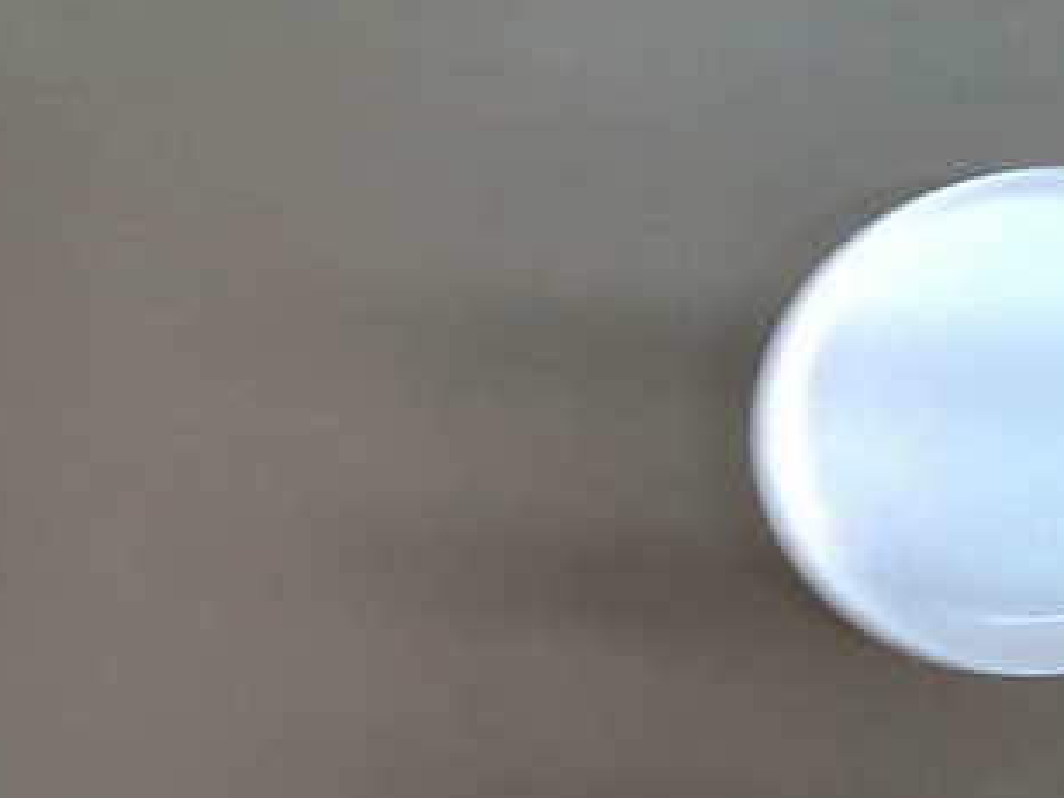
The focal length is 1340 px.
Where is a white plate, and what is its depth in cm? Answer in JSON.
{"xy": [1051, 392], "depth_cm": 48.2}
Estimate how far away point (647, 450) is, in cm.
53.1
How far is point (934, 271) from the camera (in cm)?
48.2
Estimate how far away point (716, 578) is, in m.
0.535
